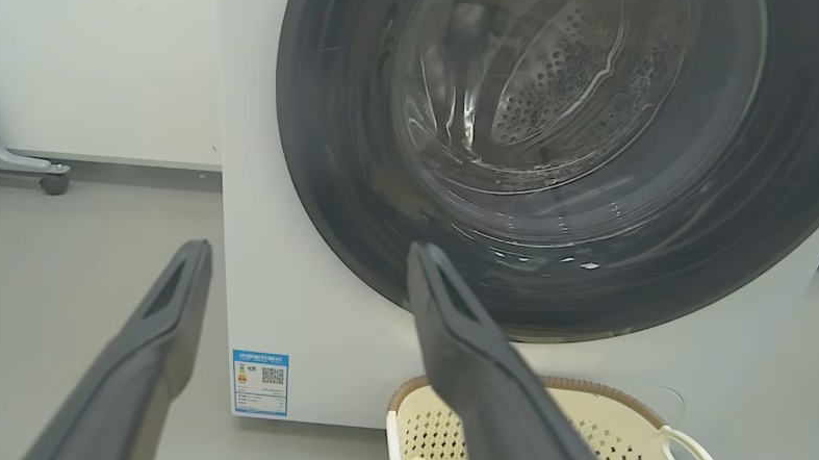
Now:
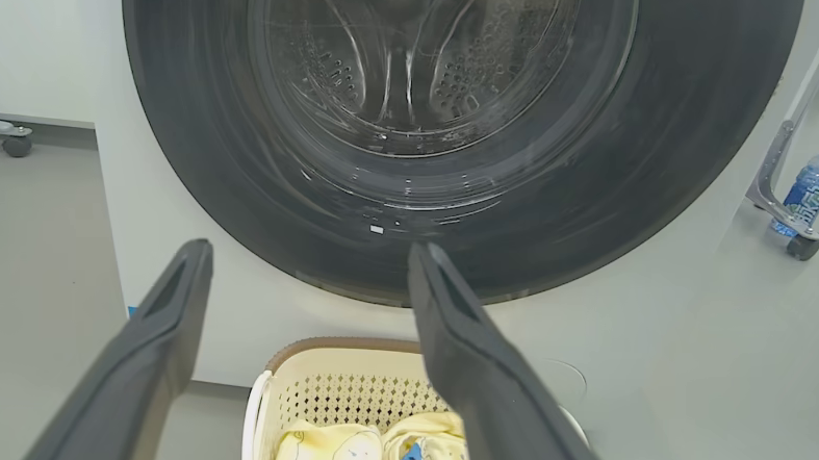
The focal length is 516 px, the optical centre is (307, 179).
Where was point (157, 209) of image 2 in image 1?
[280, 254]
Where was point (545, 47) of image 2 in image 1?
[660, 89]
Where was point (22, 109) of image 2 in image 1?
[60, 147]
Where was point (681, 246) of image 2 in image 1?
[782, 271]
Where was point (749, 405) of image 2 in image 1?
[815, 415]
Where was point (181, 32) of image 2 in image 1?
[331, 85]
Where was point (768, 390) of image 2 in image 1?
out of view
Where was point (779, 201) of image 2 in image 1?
hidden
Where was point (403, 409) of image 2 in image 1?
hidden
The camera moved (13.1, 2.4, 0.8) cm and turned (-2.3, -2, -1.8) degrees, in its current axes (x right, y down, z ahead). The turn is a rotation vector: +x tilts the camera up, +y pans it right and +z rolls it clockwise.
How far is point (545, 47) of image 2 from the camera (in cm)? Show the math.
Same point in image 1: (660, 89)
Lens distortion: small
Without the rotation = (660, 89) rotated by (2.3, 2, 1.8) degrees = (693, 77)
Shift in x = 693 - 545 = 148 px
Pixels from centre = 693 - 307 = 386 px
Depth = (focal length * move right - pixels from centre * move ahead) / shift = (516 * 13.1 - 386 * 0.8) / 148 = (6759.6 - 308.8) / 148 = 6450.8 / 148 = 43.6 cm
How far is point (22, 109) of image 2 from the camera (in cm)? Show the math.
Same point in image 1: (60, 147)
Lens distortion: small
Without the rotation = (60, 147) rotated by (2.3, 2, 1.8) degrees = (82, 119)
Shift in x = 82 - 22 = 60 px
Pixels from centre = 82 - 307 = -225 px
Depth = (focal length * move right - pixels from centre * move ahead) / shift = (516 * 13.1 - (-225) * 0.8) / 60 = (6759.6 - (-180)) / 60 = 6939.6 / 60 = 115.7 cm
